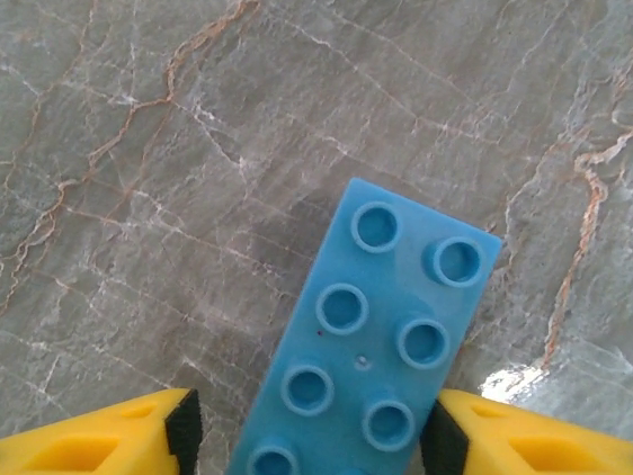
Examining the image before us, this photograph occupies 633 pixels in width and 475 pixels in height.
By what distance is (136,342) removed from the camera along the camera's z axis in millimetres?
103

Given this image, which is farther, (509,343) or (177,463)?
(509,343)

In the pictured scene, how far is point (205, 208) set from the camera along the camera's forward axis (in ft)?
0.341

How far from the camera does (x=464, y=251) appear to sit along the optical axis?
8.5cm

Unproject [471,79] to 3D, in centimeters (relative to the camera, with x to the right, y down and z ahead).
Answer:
(3.6, -3.7, 10.5)

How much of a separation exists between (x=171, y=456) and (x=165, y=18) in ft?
0.314

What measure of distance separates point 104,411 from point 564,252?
4.04 inches

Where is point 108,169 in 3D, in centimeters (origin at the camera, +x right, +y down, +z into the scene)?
(-5.0, -1.6, 10.4)

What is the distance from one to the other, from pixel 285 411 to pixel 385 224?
1.59 inches

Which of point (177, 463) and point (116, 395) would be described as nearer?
point (177, 463)

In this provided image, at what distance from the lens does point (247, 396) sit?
0.103 meters

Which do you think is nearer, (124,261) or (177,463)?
(177,463)

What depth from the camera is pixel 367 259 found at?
0.084m

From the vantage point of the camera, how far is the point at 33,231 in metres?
0.104

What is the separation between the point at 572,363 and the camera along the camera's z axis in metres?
0.103

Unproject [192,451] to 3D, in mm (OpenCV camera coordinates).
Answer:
(-25, 43, 86)

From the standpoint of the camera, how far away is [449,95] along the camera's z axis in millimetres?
105

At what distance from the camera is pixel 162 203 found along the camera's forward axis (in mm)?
104

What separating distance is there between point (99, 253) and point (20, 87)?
45 mm

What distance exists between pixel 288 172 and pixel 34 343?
0.073 m

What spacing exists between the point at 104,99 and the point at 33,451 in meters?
0.078
